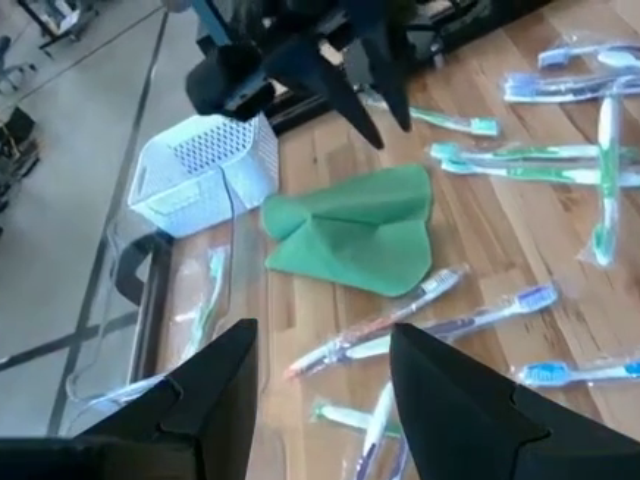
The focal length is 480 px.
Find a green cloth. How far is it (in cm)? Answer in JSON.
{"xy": [347, 228], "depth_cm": 49.3}
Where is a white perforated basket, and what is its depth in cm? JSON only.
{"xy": [210, 147], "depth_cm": 70.6}
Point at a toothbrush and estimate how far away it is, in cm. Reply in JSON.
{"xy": [549, 373], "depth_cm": 33.2}
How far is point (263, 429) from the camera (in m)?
0.438
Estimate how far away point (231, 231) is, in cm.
62.2
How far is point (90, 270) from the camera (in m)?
2.495
